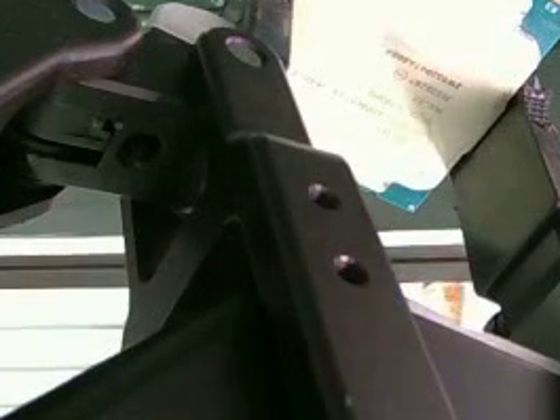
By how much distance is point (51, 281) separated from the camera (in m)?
0.245

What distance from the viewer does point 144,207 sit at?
11.6cm

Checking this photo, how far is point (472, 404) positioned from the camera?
0.270 ft

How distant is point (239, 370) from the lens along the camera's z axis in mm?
76

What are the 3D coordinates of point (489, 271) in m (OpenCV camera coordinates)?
(0.034, 0.010, 0.136)

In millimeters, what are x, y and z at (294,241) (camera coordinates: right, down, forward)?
(2, 3, 82)

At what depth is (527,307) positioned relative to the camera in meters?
0.119

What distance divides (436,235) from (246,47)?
12.3 cm

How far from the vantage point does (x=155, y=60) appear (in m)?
0.114

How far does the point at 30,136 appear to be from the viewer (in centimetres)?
10.3

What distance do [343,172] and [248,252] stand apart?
0.050 ft

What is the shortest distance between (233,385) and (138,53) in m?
0.053

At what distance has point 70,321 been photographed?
0.871 feet

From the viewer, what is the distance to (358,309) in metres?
0.078

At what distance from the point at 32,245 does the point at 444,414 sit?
18.7cm

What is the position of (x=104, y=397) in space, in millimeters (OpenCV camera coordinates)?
(-14, 15, 69)

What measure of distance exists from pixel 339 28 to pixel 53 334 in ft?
0.547
